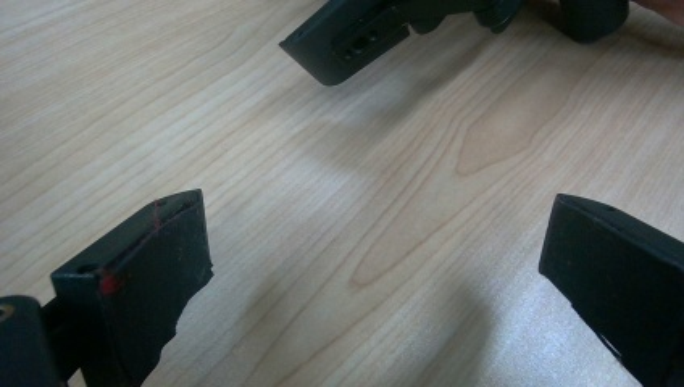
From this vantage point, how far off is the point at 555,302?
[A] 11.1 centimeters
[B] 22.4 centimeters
[A] 11.1 centimeters
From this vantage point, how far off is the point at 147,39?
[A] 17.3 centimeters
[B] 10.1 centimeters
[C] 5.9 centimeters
[A] 17.3 centimeters
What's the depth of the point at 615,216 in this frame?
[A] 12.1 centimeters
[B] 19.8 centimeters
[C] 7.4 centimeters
[C] 7.4 centimeters
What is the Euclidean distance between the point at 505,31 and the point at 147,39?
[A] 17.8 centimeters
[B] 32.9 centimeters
[A] 17.8 centimeters
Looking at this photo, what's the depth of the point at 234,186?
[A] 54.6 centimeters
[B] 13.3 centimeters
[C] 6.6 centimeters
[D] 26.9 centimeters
[B] 13.3 centimeters
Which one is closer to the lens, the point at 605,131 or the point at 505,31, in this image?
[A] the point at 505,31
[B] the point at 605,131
[B] the point at 605,131
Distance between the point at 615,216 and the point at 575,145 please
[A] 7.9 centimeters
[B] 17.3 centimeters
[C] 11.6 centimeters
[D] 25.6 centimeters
[A] 7.9 centimeters
